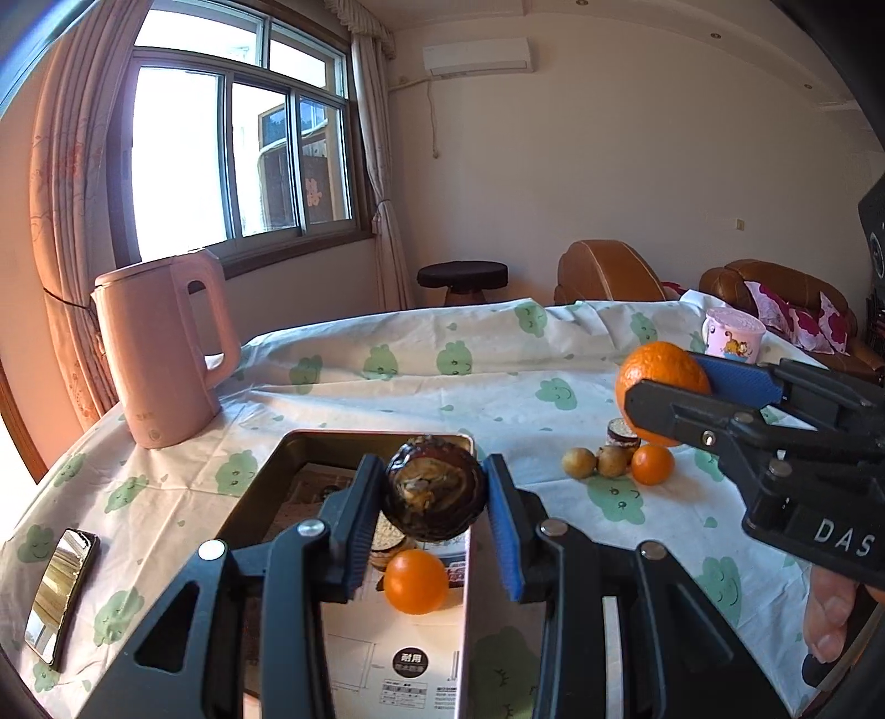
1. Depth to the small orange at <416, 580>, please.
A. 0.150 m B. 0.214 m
A
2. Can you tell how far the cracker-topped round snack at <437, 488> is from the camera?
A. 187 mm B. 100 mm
B
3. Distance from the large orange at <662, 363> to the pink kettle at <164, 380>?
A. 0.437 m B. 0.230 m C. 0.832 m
A
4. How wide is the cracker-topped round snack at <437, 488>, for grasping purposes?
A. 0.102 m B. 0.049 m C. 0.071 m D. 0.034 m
D
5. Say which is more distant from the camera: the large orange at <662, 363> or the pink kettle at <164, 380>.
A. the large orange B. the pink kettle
B
